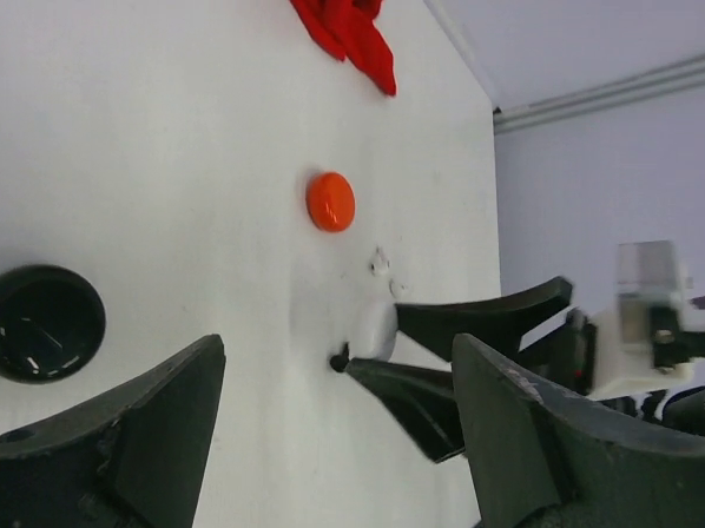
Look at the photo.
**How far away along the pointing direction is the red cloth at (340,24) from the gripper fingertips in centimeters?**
~32.8 cm

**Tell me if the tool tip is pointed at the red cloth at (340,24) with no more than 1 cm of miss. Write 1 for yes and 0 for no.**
0

